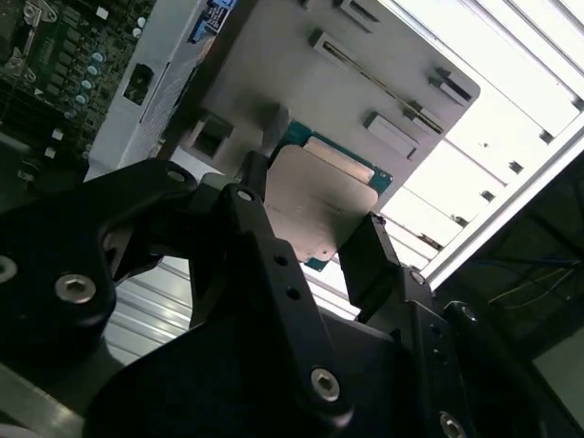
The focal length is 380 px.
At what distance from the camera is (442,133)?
37.0cm

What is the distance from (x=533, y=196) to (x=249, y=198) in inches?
16.08

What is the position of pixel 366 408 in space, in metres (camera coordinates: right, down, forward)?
(0.014, 0.035, 0.069)

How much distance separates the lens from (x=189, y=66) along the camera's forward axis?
0.26 m

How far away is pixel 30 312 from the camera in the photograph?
0.05 metres

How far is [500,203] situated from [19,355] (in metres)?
0.46

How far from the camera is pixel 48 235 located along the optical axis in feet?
0.22

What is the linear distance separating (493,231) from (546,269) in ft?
4.13

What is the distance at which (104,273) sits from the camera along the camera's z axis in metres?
0.07

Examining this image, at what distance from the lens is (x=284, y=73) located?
1.111 feet

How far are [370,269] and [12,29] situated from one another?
0.35m

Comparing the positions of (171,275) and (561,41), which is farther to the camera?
(171,275)

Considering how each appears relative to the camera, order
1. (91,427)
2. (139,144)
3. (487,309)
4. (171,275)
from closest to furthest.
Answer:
(91,427), (139,144), (171,275), (487,309)

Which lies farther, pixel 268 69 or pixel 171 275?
pixel 171 275

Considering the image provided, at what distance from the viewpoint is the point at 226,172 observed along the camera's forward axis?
0.38 meters

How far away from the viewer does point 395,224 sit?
0.43m

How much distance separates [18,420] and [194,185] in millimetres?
67

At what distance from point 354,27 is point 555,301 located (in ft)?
5.46

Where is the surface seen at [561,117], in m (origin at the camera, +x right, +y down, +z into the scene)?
(0.269, -0.101, 0.375)

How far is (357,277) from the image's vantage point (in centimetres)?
13.7

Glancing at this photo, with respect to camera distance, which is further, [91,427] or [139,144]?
[139,144]

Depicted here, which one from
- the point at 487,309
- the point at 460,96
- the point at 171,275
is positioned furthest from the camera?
the point at 487,309

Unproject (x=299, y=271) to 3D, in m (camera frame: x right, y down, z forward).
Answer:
(0.002, 0.012, 0.085)
